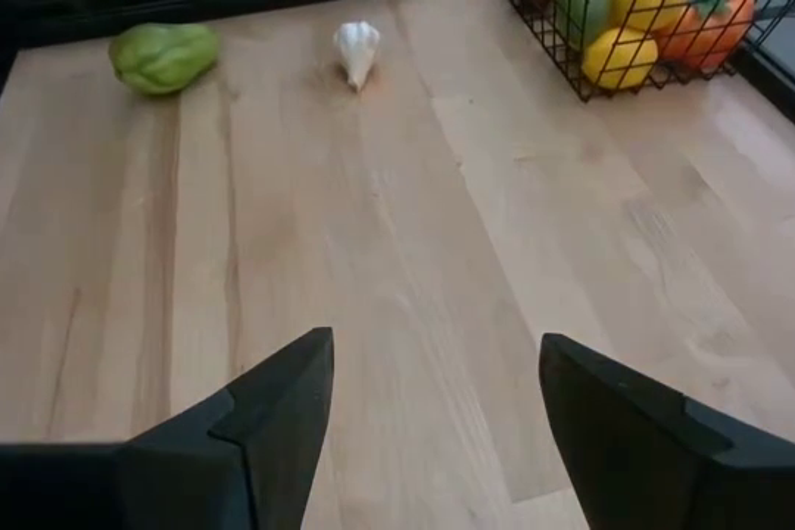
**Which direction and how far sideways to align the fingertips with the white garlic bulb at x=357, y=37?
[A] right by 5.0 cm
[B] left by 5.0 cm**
B

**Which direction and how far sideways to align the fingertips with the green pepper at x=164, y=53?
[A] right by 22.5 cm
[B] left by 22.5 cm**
B

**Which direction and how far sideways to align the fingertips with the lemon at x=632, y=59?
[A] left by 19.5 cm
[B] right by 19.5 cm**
B

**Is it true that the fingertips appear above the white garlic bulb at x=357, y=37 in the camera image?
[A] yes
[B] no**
B

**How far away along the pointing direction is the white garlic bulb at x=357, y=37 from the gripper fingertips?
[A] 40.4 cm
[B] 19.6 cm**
A

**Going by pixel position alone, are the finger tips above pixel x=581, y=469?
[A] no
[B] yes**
B

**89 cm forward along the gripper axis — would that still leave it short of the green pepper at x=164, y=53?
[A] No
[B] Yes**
A

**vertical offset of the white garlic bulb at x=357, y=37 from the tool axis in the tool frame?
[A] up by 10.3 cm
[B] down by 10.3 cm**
A

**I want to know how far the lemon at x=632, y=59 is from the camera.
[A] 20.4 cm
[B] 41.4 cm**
B

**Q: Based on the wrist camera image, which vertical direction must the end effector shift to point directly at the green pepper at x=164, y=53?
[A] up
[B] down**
A

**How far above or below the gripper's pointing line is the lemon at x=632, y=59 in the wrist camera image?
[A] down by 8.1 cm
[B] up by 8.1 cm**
B

